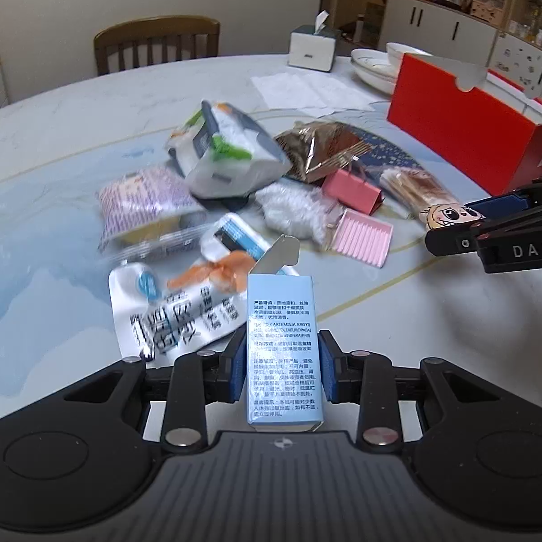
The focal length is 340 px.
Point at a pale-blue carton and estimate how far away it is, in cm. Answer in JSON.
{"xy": [281, 352], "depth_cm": 13.3}
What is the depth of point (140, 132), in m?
0.357
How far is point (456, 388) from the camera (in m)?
0.082
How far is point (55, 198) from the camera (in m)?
0.266
